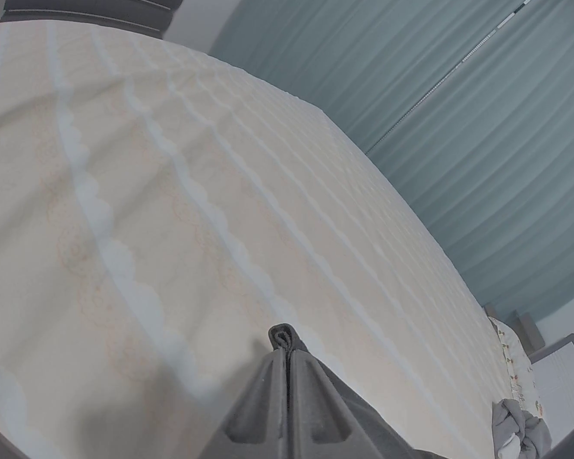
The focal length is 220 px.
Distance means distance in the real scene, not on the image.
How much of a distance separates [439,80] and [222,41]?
168.4 cm

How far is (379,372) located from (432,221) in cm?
135.1

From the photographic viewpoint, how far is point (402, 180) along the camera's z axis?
1258 millimetres

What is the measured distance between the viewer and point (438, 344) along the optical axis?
11.07 inches

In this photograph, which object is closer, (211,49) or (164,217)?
(164,217)

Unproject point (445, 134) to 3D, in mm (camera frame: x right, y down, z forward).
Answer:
(897, -549, 1063)

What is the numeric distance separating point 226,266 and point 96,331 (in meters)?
0.084

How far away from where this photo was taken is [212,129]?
0.791 feet

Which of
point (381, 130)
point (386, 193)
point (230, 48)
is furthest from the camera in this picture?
point (230, 48)

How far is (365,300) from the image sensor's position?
222 mm

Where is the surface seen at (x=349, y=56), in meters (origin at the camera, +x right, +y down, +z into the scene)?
(0.388, -1.081, 1.171)

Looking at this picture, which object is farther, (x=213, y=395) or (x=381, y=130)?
(x=381, y=130)

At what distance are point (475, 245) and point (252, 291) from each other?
5.057ft

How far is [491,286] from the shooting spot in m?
1.119

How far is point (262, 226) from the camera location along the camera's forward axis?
0.191 m

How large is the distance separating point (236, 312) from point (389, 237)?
0.379m

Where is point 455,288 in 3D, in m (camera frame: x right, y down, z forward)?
(0.567, 0.194, 0.629)

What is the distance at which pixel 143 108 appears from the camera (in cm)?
18.4

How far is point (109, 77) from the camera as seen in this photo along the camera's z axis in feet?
0.578

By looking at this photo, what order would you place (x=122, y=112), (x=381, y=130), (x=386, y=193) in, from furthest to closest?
1. (x=381, y=130)
2. (x=386, y=193)
3. (x=122, y=112)

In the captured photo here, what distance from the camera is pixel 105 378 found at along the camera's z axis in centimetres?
6.4

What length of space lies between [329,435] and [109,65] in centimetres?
37.2

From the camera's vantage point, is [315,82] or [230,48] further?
[230,48]
